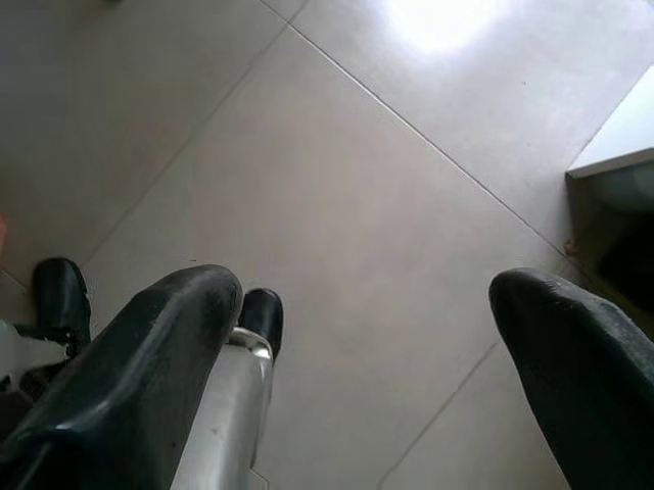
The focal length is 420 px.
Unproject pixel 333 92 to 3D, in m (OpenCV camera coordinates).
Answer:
(0.009, -0.242, 0.666)

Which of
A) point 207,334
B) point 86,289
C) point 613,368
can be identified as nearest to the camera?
point 613,368

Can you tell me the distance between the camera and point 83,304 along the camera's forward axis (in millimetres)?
638

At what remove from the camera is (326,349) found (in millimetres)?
666

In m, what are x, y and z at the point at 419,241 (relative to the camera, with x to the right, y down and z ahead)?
(0.149, -0.002, 0.674)

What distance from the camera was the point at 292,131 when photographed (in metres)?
0.66

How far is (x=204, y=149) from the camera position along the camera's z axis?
2.159 feet

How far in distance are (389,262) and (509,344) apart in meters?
0.58

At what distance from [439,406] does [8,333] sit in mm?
602

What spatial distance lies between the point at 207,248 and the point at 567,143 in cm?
61.5

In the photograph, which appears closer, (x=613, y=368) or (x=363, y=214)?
(x=613, y=368)

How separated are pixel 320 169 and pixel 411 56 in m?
0.24

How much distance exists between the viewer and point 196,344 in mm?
79

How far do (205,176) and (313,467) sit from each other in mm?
499

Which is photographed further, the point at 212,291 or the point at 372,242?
the point at 372,242

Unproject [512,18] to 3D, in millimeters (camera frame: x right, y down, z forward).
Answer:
(304, -368, 677)

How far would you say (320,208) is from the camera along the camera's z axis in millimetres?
665

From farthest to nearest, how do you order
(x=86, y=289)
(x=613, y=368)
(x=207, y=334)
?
1. (x=86, y=289)
2. (x=207, y=334)
3. (x=613, y=368)

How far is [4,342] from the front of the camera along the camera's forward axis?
1.410 feet

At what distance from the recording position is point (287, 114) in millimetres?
663

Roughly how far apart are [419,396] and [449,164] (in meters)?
0.38

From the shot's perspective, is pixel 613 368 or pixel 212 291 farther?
pixel 212 291

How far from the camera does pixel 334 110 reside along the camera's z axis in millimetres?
666
